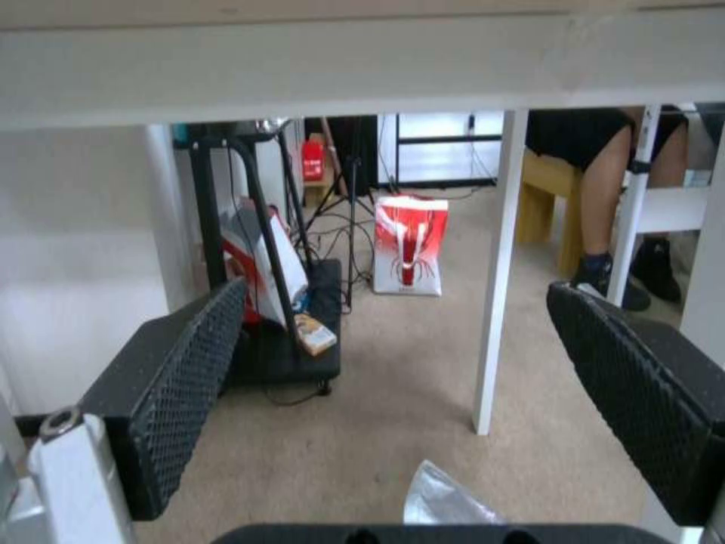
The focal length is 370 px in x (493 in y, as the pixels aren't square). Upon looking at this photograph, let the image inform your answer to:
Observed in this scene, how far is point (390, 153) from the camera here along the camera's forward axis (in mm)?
2893

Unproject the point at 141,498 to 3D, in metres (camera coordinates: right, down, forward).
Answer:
(-0.043, 0.033, 0.070)

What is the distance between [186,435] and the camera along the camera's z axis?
0.08 meters

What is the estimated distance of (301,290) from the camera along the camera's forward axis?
1.28m

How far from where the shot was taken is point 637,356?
0.272 feet

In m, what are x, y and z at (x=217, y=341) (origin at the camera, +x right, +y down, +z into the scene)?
(-0.040, 0.014, 0.098)

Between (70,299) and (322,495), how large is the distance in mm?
732

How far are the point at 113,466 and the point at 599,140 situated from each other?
1.71 meters

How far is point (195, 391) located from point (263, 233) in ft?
3.24

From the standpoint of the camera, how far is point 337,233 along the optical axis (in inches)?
85.49

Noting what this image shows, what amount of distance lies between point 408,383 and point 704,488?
1.14 meters

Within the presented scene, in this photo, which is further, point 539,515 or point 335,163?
point 335,163

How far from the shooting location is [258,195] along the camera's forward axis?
3.281 ft

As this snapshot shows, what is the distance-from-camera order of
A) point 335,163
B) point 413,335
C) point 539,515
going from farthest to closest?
point 335,163, point 413,335, point 539,515

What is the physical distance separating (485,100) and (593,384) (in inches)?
6.94

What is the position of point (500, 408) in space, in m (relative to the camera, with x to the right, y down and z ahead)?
(0.398, 0.300, 1.070)

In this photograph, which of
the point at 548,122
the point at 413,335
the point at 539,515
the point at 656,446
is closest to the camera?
the point at 656,446

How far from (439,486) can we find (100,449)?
0.52 meters

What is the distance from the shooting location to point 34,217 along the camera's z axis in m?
0.84

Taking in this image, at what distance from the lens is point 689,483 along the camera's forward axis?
0.07 metres

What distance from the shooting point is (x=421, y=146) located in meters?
2.92

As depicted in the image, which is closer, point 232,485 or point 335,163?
point 232,485
